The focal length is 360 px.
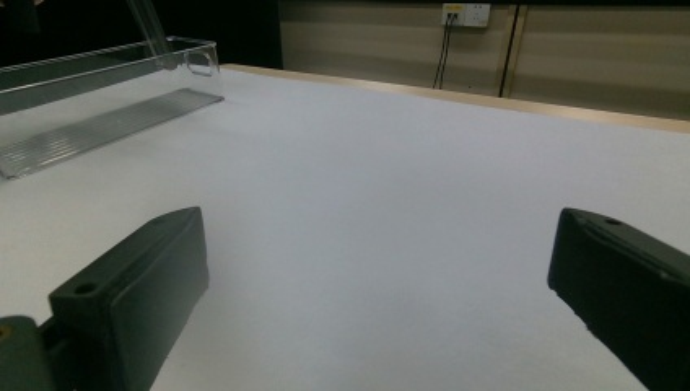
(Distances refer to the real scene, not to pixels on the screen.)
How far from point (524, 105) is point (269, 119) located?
338 mm

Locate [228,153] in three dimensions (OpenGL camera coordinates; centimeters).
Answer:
(-11.3, 4.0, -34.4)

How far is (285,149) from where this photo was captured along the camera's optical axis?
1.136 feet

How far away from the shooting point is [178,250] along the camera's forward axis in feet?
0.243

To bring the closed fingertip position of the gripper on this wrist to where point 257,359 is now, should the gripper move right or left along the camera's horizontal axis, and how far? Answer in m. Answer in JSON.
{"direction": "left", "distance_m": 0.049}

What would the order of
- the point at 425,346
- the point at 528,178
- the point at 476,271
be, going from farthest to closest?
the point at 528,178, the point at 476,271, the point at 425,346

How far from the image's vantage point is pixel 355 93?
18.94 inches

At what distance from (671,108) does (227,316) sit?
5.381ft

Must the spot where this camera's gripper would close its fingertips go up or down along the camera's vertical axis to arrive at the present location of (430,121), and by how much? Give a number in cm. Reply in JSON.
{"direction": "up", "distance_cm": 8.8}

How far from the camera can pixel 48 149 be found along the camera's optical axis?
1.089 ft

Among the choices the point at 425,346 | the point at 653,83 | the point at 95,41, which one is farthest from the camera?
the point at 653,83

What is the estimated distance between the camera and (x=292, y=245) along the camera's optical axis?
0.229m

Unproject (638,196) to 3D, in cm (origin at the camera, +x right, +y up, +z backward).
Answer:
(21.3, -0.1, -25.4)

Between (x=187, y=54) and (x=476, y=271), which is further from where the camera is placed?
(x=187, y=54)

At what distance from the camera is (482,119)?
0.387 meters

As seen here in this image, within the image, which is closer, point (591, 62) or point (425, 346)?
point (425, 346)

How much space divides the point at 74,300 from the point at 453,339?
156mm

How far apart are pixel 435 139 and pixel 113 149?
0.329 metres

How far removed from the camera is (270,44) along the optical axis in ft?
4.570

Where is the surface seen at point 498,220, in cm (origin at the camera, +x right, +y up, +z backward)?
(10.5, -1.8, -24.0)

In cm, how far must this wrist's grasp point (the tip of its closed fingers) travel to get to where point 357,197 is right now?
15.8

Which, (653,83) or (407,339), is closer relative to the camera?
(407,339)

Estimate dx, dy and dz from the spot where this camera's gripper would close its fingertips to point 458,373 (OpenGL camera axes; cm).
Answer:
(4.1, -7.2, -4.1)

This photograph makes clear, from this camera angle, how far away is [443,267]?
0.675 feet

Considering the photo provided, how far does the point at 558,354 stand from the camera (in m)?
0.159

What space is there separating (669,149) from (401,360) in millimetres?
325

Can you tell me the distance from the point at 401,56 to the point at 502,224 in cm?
146.1
